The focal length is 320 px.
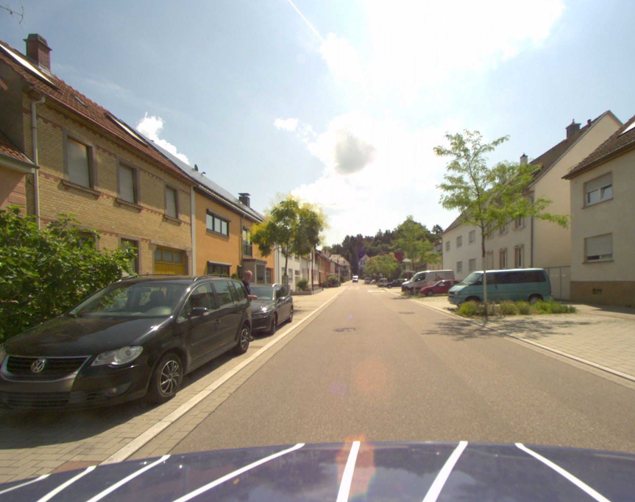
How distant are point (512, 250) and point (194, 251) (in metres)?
21.7

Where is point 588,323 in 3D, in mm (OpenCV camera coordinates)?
(9194, 2401, 9451)

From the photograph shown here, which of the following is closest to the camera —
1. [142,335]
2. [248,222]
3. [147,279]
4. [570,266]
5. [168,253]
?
[142,335]

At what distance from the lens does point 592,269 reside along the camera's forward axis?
1417 centimetres

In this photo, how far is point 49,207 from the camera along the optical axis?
1057 centimetres

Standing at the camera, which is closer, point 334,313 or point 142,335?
point 142,335

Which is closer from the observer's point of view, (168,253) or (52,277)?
(52,277)

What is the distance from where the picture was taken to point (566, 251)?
1897 cm

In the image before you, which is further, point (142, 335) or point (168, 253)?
point (168, 253)

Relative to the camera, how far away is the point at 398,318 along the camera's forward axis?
1311 centimetres

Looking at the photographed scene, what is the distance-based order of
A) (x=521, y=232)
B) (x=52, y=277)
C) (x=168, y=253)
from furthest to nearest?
(x=521, y=232) → (x=168, y=253) → (x=52, y=277)

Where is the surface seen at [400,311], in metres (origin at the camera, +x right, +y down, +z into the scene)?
(4.42, 3.14, 15.96)

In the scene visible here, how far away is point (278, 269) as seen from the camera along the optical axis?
3439 centimetres

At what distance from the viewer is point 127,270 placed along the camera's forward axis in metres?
7.71

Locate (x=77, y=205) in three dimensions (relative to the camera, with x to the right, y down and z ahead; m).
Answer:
(-7.62, -1.38, 11.51)

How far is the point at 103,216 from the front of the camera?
40.8ft

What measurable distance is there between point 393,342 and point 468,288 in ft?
25.6

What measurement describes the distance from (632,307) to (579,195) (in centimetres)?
648

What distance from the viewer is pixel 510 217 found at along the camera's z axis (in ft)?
34.9

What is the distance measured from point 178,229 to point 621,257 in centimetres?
2078

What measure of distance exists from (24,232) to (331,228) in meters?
13.4

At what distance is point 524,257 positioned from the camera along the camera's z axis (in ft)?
67.3

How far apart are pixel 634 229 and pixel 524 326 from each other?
25.1 ft
